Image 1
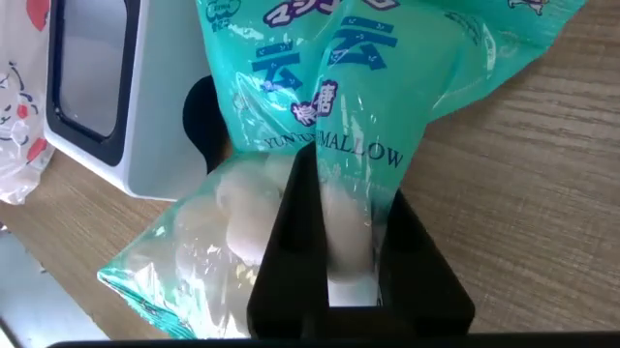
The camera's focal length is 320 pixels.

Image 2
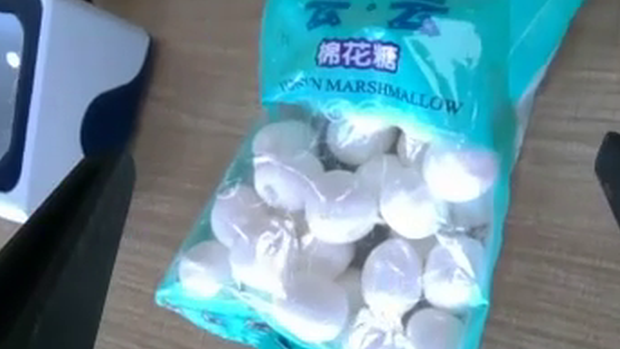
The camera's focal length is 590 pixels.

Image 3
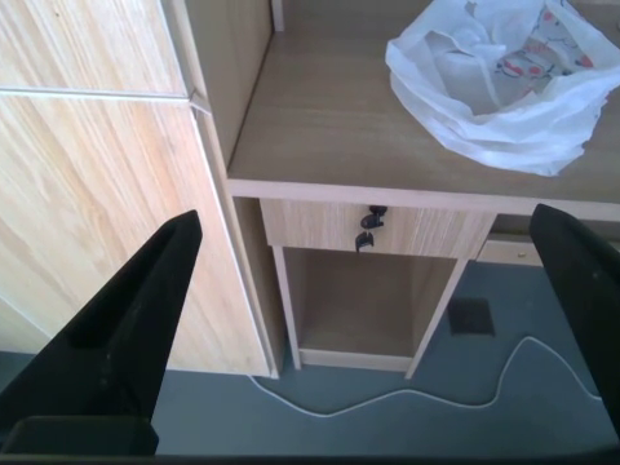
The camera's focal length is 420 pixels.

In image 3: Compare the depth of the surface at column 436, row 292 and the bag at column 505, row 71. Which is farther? the surface at column 436, row 292
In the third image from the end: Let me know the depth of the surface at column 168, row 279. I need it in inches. 4.2 in
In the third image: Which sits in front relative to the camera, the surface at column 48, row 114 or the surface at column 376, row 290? the surface at column 48, row 114
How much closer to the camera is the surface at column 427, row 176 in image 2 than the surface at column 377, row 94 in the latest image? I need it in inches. 15.2 in
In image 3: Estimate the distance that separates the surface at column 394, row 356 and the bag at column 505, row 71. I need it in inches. 26.6 in
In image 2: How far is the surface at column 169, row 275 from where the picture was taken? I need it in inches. 9.6 in
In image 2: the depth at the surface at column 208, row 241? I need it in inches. 9.4 in
